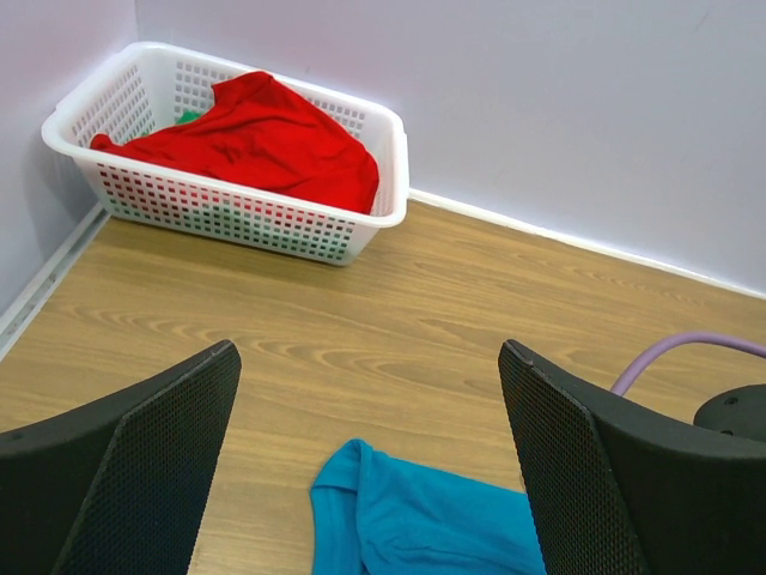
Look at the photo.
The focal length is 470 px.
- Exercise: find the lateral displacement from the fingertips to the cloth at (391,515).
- 0.011 metres right to line up with the cloth at (391,515).
